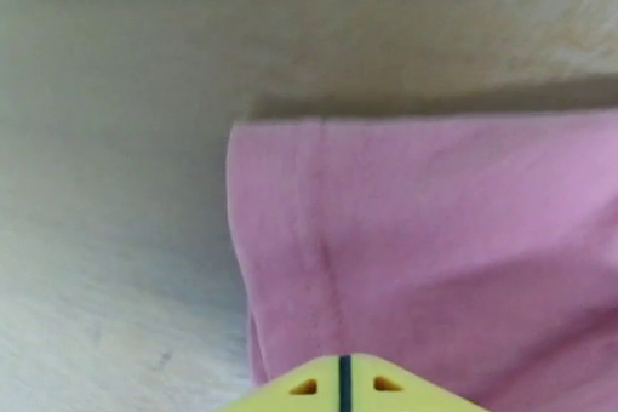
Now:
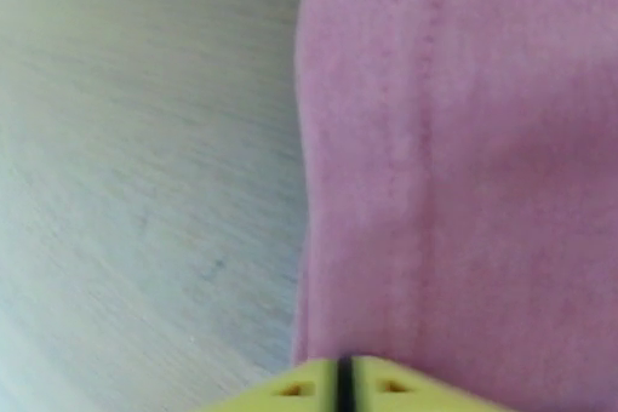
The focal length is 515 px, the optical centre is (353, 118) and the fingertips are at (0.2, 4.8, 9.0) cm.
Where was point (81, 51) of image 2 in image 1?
[13, 200]
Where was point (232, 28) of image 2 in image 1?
[148, 182]
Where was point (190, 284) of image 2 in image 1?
[144, 376]
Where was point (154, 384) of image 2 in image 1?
out of view
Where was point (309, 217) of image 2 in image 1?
[251, 316]
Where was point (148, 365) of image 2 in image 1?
out of view
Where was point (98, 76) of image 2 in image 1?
[33, 222]
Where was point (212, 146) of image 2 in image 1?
[145, 270]
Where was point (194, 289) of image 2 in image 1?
[148, 379]
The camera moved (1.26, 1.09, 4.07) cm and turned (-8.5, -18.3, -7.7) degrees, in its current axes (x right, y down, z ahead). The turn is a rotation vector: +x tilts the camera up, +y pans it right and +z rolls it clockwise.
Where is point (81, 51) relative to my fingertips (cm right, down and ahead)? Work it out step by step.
Same point in image 1: (13, 200)
Lens distortion: too large to triangulate
Depth by eye ≈ 12.4 cm
Right of the camera ≈ -7.4 cm
Down from the camera ≈ -1.8 cm
Offset = (right, down, depth) - fingertips = (-7.4, -1.8, 12.4) - (0.2, 4.8, 9.0) = (-7.6, -6.6, 3.4) cm
Would closing now pinch that exact spot? no
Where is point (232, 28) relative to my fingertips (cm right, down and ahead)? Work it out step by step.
Same point in image 1: (148, 182)
Lens distortion: too large to triangulate
Depth by eye ≈ 10.3 cm
Right of the camera = (x - centre x) * depth / focal length = (232 - 353) * 10.3 / 515 = -2.4 cm
Down from the camera = (y - centre y) * depth / focal length = (28 - 118) * 10.3 / 515 = -1.8 cm
Offset = (right, down, depth) - fingertips = (-2.4, -1.8, 10.3) - (0.2, 4.8, 9.0) = (-2.6, -6.6, 1.3) cm
Would closing now pinch that exact spot? no
